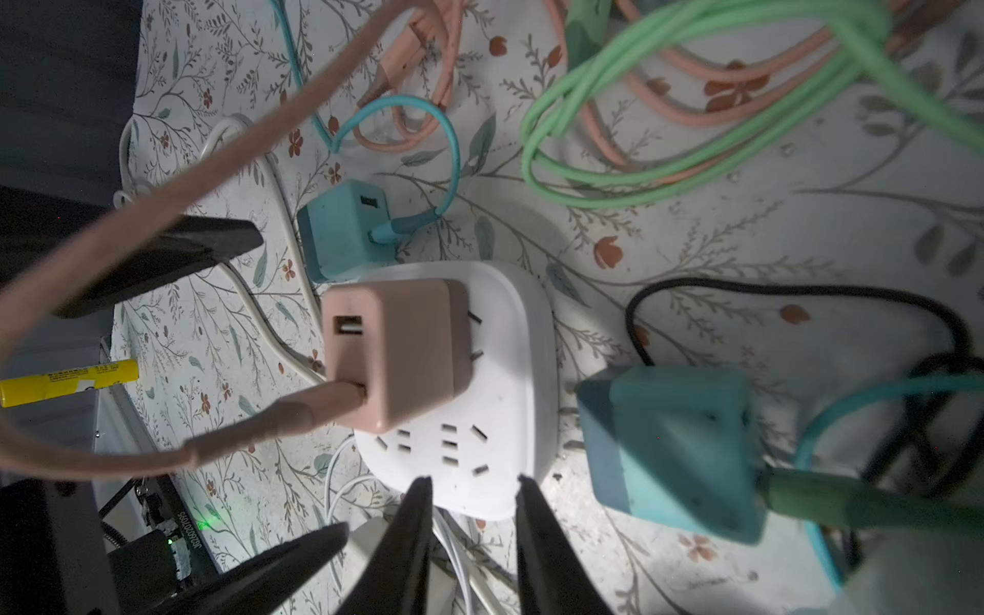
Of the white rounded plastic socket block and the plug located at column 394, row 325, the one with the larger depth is the white rounded plastic socket block.
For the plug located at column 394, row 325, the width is fifty millimetres.
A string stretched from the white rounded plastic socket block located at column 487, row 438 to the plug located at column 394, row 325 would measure sixty-two millimetres.
